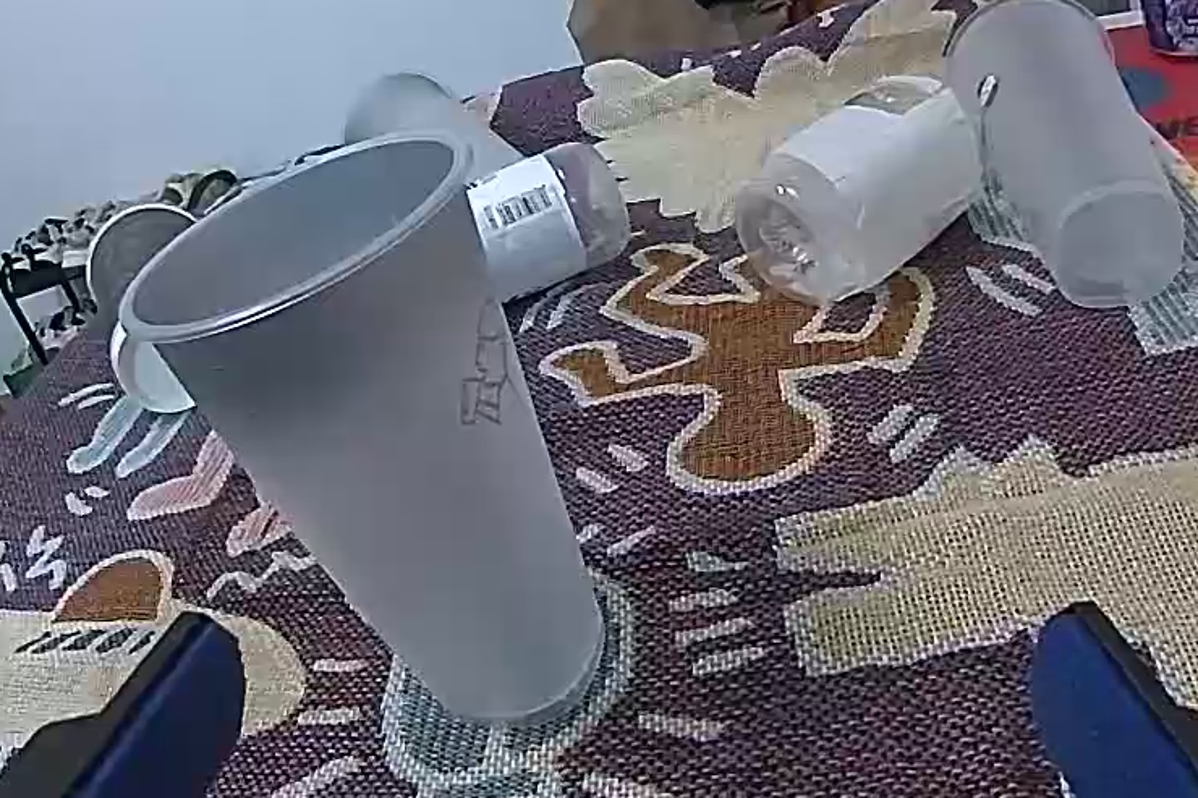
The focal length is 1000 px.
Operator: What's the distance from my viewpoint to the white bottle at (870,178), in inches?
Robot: 14.9 in.
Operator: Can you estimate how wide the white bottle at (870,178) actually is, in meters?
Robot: 0.068 m.
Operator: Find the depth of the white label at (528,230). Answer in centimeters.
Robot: 45.9 cm.
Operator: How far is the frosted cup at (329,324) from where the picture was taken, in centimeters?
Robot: 18.4 cm.
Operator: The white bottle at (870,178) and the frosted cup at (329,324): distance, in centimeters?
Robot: 25.3 cm.
